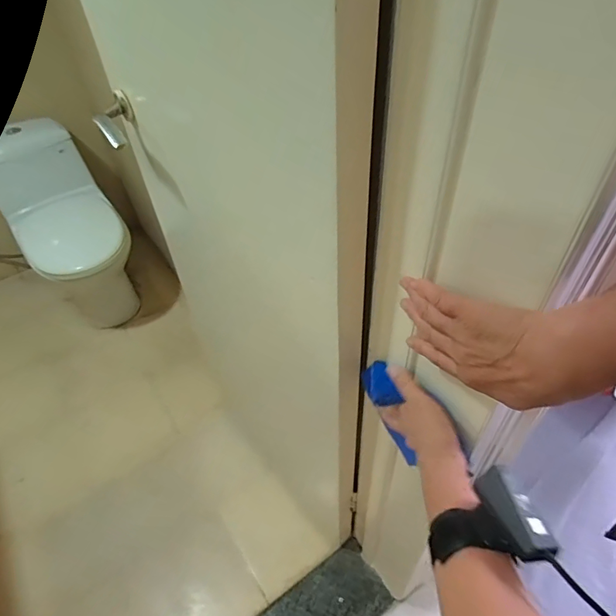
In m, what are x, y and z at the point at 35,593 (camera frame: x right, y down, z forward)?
(-0.773, 0.810, 1.239)

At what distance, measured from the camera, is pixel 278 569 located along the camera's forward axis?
121.2 cm

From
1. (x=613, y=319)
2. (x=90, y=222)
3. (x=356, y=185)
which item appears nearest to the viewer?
(x=613, y=319)

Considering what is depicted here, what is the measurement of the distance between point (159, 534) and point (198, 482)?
18.2 cm

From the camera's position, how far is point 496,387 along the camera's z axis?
1.172 ft

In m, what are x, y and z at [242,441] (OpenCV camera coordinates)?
(-0.221, 0.452, 1.476)

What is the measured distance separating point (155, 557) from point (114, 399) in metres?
0.58

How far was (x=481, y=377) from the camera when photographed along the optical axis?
36.1cm

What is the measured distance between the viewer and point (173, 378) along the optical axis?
5.421ft

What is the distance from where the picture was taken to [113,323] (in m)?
2.02

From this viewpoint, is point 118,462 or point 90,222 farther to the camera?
point 90,222

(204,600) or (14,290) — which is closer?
(204,600)

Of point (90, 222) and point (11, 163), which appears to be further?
point (90, 222)

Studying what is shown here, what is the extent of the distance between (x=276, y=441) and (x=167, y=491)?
409 millimetres

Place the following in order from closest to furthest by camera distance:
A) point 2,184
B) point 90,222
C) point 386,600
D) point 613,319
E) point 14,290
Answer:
point 613,319 < point 386,600 < point 2,184 < point 90,222 < point 14,290

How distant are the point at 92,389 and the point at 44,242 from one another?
0.68m

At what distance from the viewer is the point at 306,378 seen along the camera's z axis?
1.29 meters

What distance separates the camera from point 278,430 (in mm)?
1431

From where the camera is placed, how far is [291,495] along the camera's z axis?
4.349 feet

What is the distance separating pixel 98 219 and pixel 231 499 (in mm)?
1278

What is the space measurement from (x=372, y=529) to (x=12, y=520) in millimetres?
1156

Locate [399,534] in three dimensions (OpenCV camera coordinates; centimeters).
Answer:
(19.7, 49.0, 94.7)

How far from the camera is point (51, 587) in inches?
49.20
